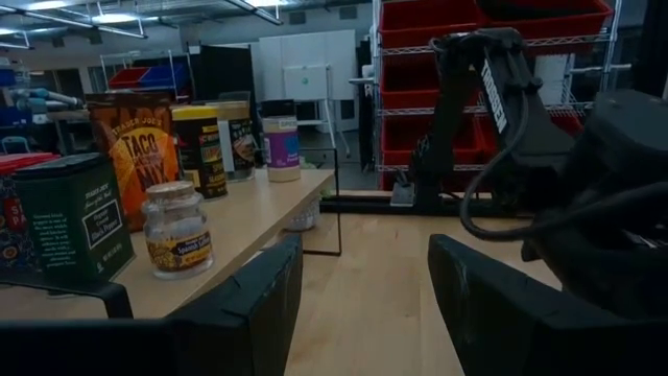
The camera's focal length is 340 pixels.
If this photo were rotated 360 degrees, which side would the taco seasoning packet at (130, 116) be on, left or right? left
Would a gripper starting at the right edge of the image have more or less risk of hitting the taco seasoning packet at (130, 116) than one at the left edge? less
